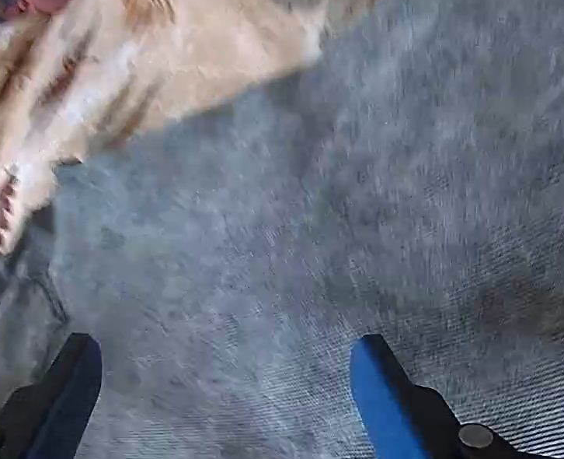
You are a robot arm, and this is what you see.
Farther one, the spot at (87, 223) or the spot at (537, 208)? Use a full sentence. Between the spot at (87, 223) and the spot at (537, 208), the object deeper in the scene is the spot at (87, 223).
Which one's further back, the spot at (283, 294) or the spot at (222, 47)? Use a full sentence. Between the spot at (283, 294) and the spot at (222, 47), the object deeper in the scene is the spot at (222, 47).
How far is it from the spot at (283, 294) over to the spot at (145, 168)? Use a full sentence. The direct distance between the spot at (283, 294) and the spot at (145, 168) works out to 11.9 cm.
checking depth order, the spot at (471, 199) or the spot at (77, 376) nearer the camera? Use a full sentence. Looking at the spot at (471, 199) and the spot at (77, 376), the camera sits closer to the spot at (77, 376).
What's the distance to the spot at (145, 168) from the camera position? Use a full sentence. The image puts the spot at (145, 168) at a depth of 24.5 cm.
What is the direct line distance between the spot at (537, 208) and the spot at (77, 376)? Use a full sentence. The vector from the spot at (537, 208) to the spot at (77, 376) has a length of 12.6 cm.
